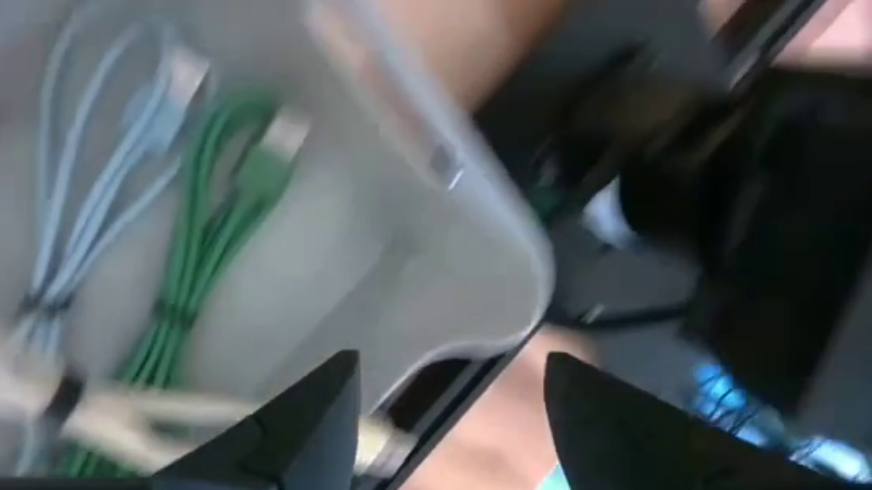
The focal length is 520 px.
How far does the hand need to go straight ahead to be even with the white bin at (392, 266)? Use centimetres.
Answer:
9.8 cm.
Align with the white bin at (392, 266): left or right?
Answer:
Left.
